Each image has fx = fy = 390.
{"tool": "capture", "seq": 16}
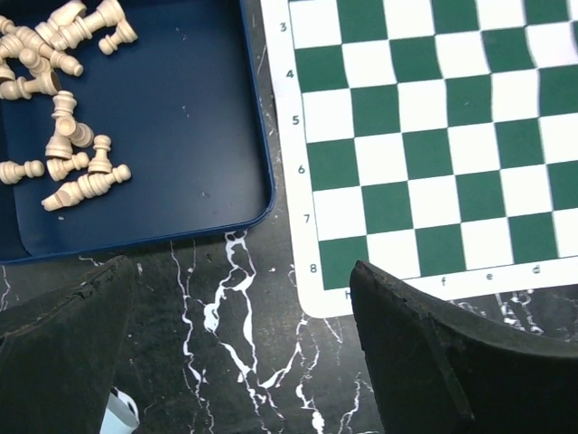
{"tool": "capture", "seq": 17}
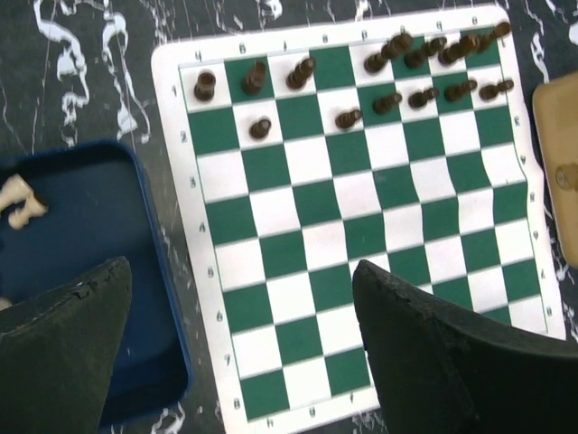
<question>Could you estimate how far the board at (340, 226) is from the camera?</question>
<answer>0.341 meters.</answer>
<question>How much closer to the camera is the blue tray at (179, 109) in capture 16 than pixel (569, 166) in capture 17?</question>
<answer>0.093 meters.</answer>
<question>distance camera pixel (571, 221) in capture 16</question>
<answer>0.325 meters.</answer>
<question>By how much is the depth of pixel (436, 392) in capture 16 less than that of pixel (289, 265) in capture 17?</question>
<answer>0.243 meters.</answer>
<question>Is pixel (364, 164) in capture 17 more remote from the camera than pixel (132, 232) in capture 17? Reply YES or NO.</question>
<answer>YES.</answer>
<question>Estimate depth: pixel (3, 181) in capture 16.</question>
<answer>0.252 meters.</answer>
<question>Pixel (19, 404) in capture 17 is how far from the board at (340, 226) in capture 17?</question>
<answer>0.289 meters.</answer>
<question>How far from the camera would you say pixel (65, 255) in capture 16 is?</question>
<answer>0.219 meters.</answer>
